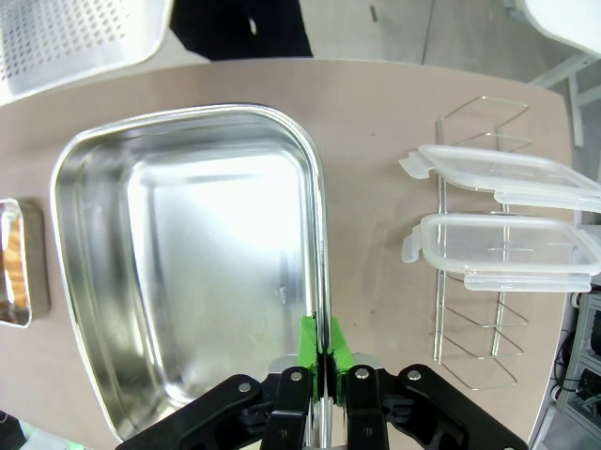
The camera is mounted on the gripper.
Is the spot at 403,20 nearer the camera than the spot at 472,389 is? Answer: No.
Which object lies further away from the lens, the spot at 508,40 or the spot at 232,98? Answer: The spot at 508,40.
I'd like to know the distance between the spot at 508,40 and the spot at 472,389. Answer: 156.8 cm.
How far into the scene is the spot at 363,214, counting from the camera? Answer: 38.6 cm.
Quick one: depth of the spot at 44,247? Answer: 40.6 cm.
Guess how far the spot at 509,345 is from the lens. Answer: 38.6 cm.
Based on this photo, what's the distance between the spot at 509,345 and the spot at 232,98? Answer: 48.5 cm.
